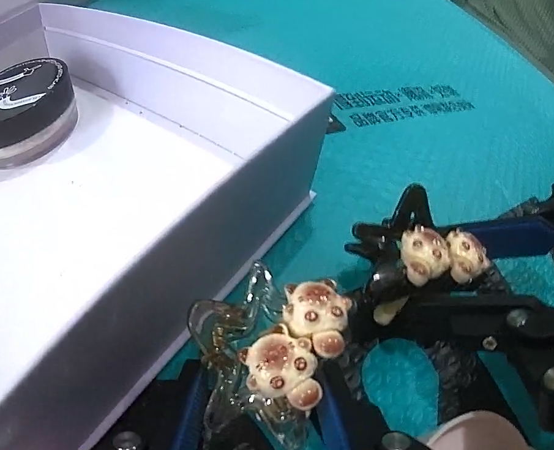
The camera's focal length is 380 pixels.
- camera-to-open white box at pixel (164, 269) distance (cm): 8.8
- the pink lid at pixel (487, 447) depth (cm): 10.2
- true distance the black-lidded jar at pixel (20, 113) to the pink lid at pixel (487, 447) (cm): 24.4
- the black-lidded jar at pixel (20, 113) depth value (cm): 14.5
